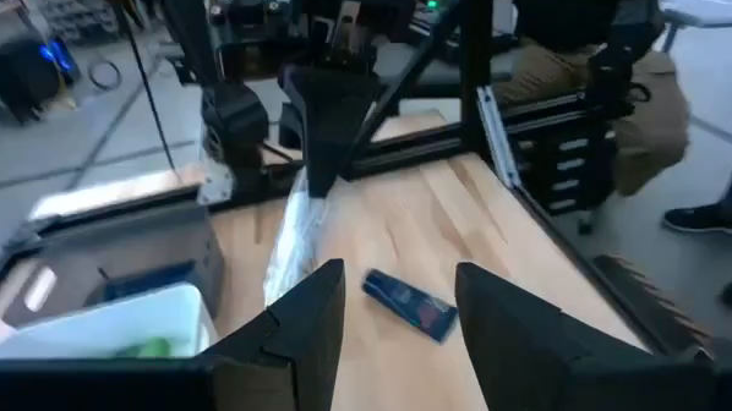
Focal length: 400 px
Input: Which is closer to the camera if you compare pixel 490,70 and pixel 148,186?
Output: I'd say pixel 490,70.
Input: Judging from the image, how far is pixel 695,122 from pixel 422,338?
Output: I'd say 239.7 centimeters.
Input: what is distance of pixel 285,169 to the camera
Output: Close to 64.3 centimeters.
